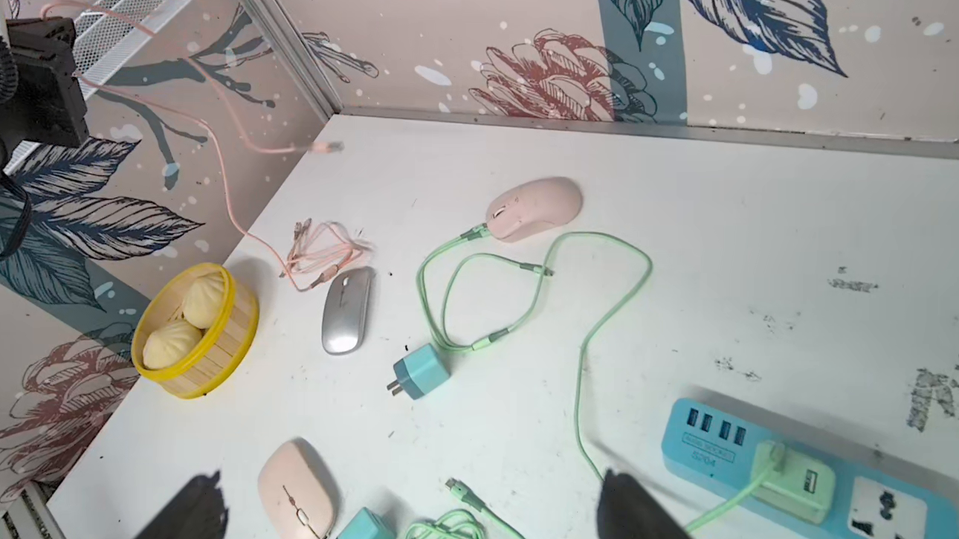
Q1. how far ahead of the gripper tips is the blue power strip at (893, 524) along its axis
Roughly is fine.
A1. 14 cm

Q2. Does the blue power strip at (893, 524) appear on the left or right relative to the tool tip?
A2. right

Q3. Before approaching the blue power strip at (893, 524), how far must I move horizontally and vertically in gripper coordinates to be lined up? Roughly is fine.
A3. right by 30 cm, down by 21 cm

